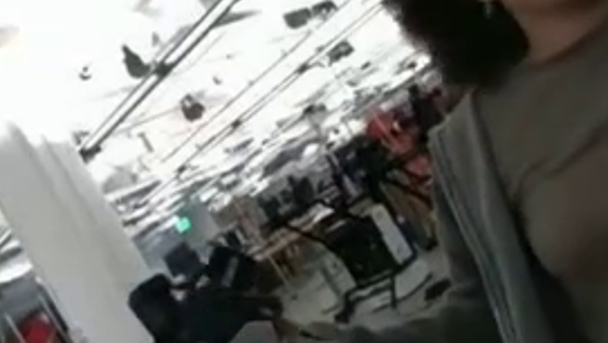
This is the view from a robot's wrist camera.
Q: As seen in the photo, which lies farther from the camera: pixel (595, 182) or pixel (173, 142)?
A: pixel (173, 142)
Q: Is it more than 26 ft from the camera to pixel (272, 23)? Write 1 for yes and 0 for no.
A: 0
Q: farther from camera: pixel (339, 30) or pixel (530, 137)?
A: pixel (339, 30)
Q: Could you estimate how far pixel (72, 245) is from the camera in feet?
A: 9.8
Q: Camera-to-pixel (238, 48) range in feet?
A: 14.7
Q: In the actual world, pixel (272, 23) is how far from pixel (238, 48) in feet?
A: 0.9
